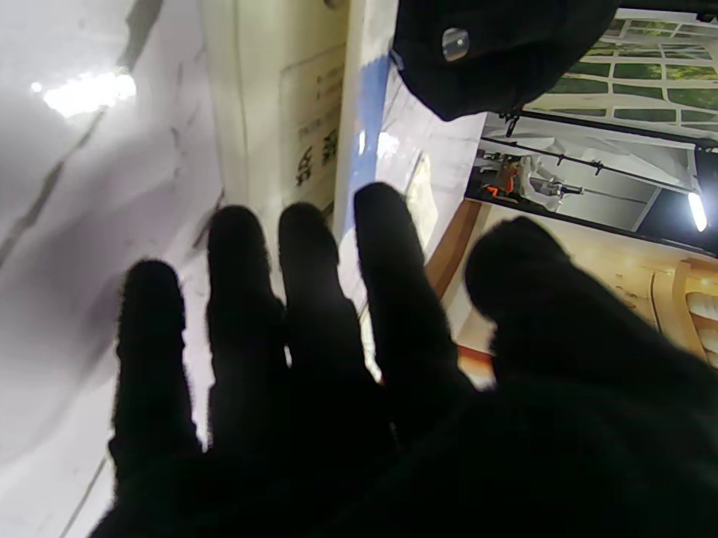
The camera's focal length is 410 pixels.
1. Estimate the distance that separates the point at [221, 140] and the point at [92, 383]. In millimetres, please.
88
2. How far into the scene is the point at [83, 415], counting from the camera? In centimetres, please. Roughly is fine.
12
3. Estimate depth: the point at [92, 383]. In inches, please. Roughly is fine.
5
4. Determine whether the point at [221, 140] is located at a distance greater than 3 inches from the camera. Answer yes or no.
yes
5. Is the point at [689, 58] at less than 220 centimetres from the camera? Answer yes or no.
yes
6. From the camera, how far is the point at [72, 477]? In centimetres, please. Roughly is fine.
12
